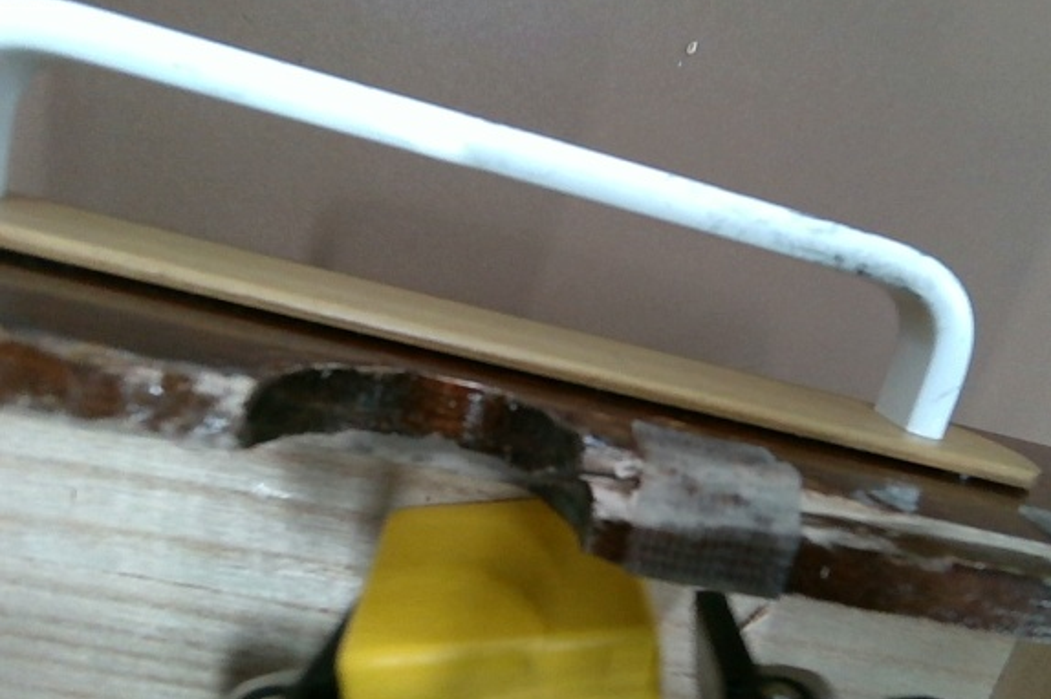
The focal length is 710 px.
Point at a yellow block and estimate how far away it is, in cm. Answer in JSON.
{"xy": [498, 668], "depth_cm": 10.5}
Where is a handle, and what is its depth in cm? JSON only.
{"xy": [39, 24], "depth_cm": 9.6}
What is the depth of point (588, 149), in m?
0.25
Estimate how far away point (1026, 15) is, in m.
0.25
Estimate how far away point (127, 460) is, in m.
0.14
